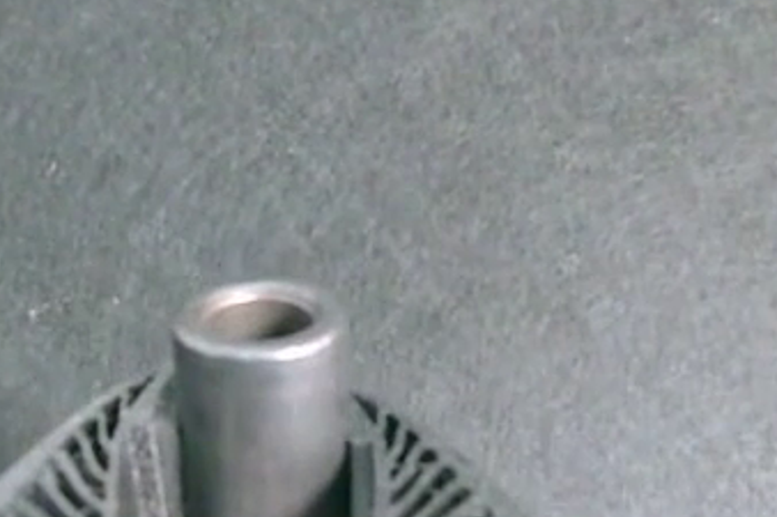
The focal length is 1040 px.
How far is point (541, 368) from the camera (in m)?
0.21
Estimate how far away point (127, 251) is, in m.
0.21
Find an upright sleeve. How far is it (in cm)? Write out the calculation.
Location: (260, 442)
Endpoints: (180, 452), (345, 452)
Size in the image = 345 - 180 = 165 px
Physical size ~ 1.9 cm
Distance from the camera = focal length * physical size / size in the image = 1040 * 1.9 / 165 = 12.0 cm
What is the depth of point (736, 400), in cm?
21.0
